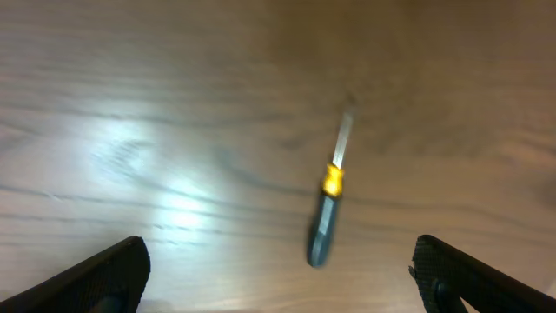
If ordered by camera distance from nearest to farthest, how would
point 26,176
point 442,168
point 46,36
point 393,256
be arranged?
point 46,36, point 26,176, point 442,168, point 393,256

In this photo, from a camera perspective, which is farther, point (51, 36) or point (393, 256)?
point (393, 256)

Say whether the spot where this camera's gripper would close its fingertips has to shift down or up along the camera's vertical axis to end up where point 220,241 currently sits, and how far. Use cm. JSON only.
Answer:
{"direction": "down", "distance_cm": 4.1}

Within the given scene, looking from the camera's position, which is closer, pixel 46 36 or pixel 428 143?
pixel 46 36

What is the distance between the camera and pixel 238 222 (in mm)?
242

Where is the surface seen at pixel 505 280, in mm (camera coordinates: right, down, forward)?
(51, 28, 62)

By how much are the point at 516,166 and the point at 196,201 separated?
286 millimetres

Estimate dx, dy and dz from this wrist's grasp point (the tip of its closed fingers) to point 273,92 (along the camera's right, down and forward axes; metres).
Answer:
(-0.001, -0.079, 0.103)

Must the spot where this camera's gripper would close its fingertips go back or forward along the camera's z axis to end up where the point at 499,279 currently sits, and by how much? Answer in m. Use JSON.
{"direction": "back", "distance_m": 0.032}

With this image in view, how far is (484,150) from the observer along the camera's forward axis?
24.3 centimetres

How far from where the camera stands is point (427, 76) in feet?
0.681

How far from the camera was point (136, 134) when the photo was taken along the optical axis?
0.651 feet

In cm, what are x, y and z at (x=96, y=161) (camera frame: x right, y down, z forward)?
(-12.9, 0.4, 20.3)

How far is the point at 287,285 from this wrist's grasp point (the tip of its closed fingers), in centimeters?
21.2

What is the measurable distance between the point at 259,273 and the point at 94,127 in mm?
189

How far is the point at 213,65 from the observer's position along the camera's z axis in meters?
0.185

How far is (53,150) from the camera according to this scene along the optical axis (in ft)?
0.642

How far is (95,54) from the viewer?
0.173 meters

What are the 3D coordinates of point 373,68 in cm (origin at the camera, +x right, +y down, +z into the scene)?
(6.9, -6.2, 20.0)

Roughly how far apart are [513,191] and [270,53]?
0.266 m

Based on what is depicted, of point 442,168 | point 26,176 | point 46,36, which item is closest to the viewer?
point 46,36

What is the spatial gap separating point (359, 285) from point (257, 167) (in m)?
0.181

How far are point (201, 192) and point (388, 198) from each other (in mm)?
163

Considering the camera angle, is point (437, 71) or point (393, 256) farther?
point (393, 256)

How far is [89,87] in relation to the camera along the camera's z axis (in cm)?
18.1

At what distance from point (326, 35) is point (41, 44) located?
176 millimetres

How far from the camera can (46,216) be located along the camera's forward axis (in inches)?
8.51
